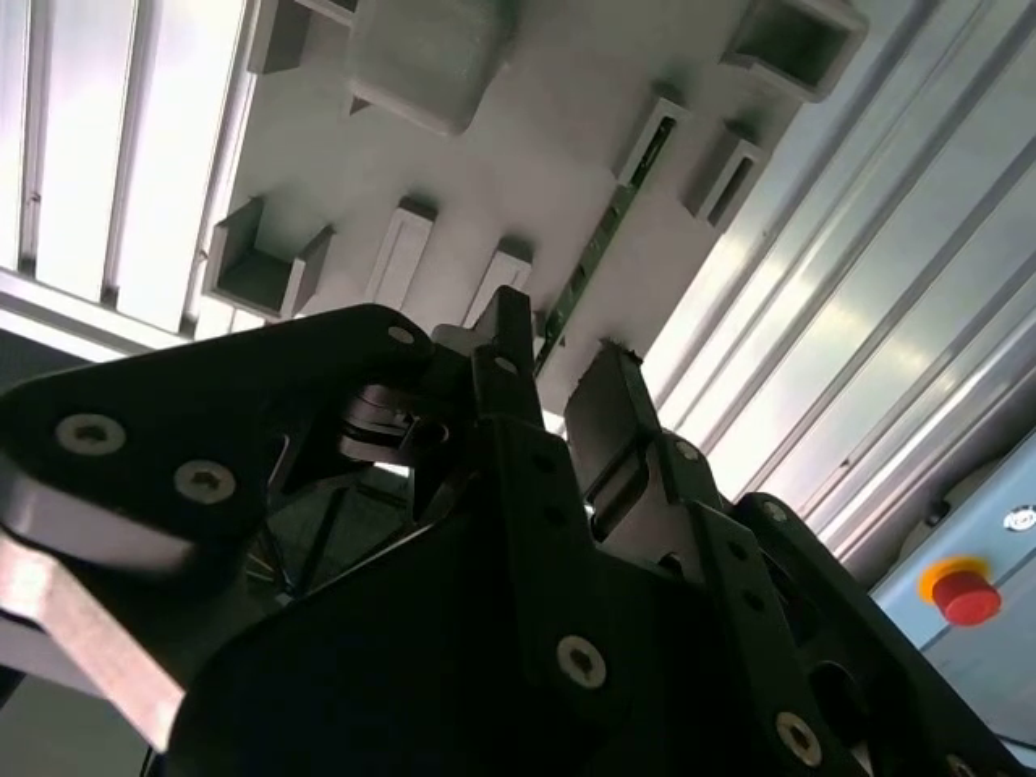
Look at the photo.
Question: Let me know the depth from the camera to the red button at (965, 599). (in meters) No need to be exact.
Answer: ~0.33 m

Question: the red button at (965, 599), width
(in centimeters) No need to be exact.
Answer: ~3 cm

